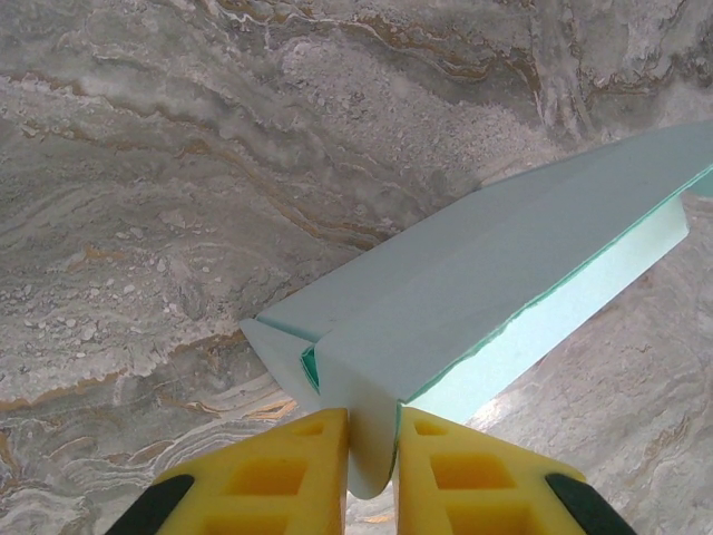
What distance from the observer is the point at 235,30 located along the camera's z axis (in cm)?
20.6

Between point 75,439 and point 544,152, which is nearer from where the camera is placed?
point 75,439

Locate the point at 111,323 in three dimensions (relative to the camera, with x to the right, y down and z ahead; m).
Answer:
(-0.103, 0.023, 0.180)

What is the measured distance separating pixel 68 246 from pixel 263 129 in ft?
0.321

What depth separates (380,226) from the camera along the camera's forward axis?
0.230 meters

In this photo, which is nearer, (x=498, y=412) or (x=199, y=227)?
(x=199, y=227)

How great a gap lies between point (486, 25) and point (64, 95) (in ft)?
0.755

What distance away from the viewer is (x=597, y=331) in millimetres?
286

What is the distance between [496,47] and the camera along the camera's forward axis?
0.876 ft

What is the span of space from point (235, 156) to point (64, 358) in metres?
0.111

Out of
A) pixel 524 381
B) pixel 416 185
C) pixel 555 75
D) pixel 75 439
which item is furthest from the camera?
pixel 555 75

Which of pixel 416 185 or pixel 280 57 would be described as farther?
pixel 416 185

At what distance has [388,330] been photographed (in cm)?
9.4

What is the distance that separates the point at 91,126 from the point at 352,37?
13.4cm

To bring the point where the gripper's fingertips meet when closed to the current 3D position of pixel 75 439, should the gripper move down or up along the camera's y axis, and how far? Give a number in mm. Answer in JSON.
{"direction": "down", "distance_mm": 33}

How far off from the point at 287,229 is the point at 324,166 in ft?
0.123

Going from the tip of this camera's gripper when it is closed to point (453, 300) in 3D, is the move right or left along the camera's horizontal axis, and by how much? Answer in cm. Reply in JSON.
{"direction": "right", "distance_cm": 1.9}

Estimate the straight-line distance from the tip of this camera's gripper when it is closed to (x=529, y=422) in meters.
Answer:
0.202

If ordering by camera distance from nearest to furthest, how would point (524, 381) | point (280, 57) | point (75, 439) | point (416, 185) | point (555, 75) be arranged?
point (75, 439), point (280, 57), point (416, 185), point (524, 381), point (555, 75)

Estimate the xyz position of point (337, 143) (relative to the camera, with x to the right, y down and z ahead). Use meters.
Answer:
(-0.013, -0.064, 0.223)

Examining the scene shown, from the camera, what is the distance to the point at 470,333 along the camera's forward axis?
0.086 metres

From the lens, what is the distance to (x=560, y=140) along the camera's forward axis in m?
0.283

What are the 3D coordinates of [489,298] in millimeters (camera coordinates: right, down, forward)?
(28, 7, 95)

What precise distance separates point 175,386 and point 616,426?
0.898 ft

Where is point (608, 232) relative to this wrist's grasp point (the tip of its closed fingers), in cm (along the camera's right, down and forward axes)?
(5.7, -4.4, 1.0)

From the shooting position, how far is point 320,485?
0.201ft

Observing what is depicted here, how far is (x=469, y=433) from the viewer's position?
7.6 centimetres
